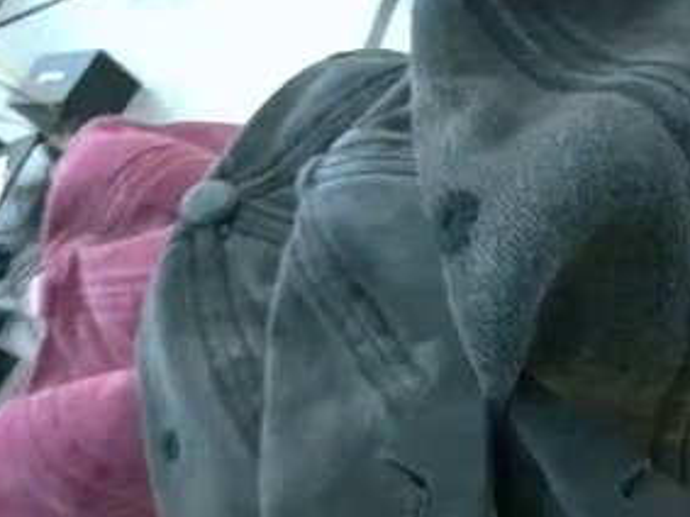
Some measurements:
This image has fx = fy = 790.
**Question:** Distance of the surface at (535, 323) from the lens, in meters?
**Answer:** That's 0.100 m.

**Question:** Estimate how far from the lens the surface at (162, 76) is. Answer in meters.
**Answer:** It's 3.232 m away.

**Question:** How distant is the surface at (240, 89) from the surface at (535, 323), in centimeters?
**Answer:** I'd say 279.5 cm.

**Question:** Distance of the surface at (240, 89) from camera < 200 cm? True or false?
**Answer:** False.

